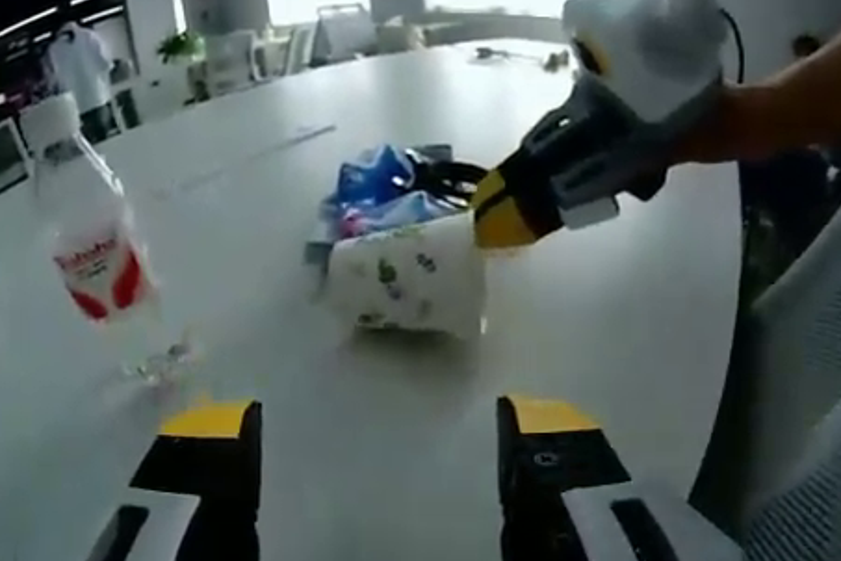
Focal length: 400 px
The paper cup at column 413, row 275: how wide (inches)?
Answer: 2.2 inches
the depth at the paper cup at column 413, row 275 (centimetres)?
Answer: 19.9 centimetres
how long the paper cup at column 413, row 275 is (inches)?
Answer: 3.4 inches
